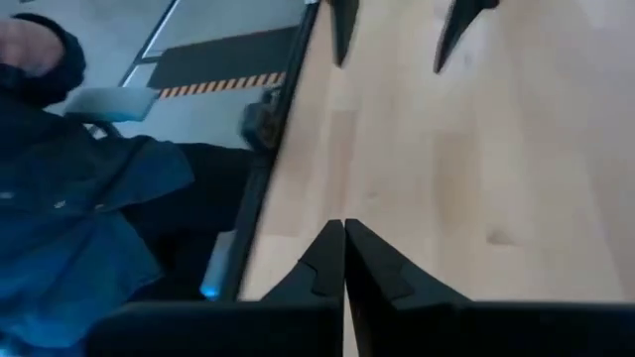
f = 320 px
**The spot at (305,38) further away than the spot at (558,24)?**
Yes.

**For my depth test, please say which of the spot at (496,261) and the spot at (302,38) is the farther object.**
The spot at (302,38).

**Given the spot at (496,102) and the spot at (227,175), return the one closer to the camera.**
The spot at (496,102).

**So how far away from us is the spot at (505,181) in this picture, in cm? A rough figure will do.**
Around 32 centimetres.

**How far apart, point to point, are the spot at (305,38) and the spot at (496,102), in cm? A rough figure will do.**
Around 32 centimetres.

